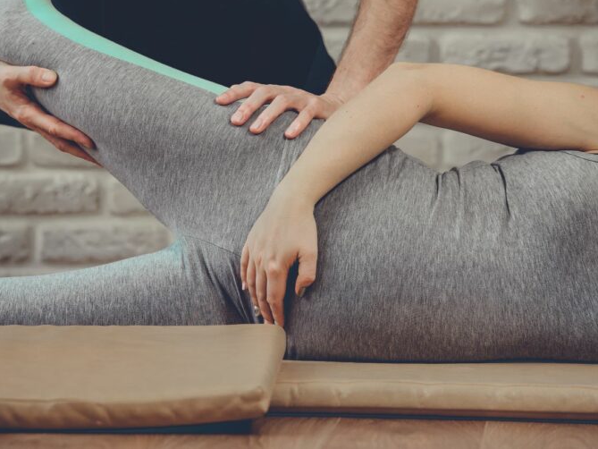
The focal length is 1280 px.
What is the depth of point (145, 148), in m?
1.31
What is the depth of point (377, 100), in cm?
126.1
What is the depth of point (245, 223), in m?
1.27
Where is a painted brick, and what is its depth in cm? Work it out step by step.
Position in the image: (508, 52)
Opposite edges: (439, 47), (569, 55)
Span in pixels = sqrt((569 - 439)^2 + (55 - 47)^2) = 130 px
True span ≈ 20.5 cm
Distance = focal length * true span / span in pixels = 1280 * 20.5 / 130 = 201.8 cm
